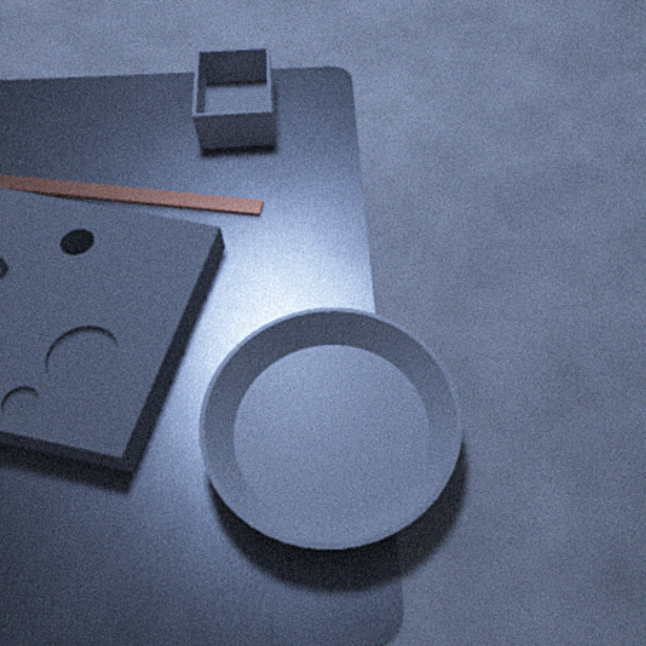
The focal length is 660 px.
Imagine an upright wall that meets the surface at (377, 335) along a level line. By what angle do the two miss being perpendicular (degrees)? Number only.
53
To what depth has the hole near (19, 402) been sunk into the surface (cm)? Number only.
0.3
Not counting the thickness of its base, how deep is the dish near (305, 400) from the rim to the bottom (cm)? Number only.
1.8
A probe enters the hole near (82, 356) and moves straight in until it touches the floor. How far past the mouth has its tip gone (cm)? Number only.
0.4
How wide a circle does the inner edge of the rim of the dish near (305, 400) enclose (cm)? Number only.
14.0
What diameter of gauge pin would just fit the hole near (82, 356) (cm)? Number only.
4.3
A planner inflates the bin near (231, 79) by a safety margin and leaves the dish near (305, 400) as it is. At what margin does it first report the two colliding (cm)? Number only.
17.2
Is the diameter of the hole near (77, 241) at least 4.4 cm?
No.
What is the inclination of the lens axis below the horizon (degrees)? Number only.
57
